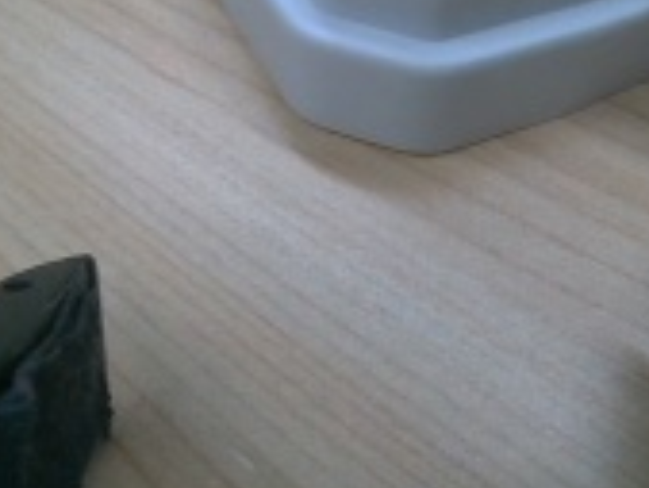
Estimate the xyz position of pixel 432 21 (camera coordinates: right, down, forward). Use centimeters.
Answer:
(1.4, -2.9, 10.8)

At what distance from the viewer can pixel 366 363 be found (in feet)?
0.355

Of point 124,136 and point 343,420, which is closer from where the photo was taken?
point 343,420

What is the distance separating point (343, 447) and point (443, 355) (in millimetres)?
18

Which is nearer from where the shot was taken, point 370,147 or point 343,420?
point 343,420

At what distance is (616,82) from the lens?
126 millimetres

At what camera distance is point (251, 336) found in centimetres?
11.0

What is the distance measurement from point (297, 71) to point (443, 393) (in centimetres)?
4.9

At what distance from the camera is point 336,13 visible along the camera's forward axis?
0.111 m

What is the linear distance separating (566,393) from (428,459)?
0.020m

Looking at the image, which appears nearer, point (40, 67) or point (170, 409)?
point (170, 409)

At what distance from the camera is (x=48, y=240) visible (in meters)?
0.118

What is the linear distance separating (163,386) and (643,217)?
0.071 metres

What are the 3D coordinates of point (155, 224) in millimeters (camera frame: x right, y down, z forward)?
(-24, -3, 119)

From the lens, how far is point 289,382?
0.107 m

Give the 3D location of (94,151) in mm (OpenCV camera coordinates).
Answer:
(-34, -14, 125)

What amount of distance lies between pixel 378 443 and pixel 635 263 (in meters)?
0.044

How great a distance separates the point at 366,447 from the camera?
0.103m

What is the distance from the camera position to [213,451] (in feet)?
0.337

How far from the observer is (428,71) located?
0.110m
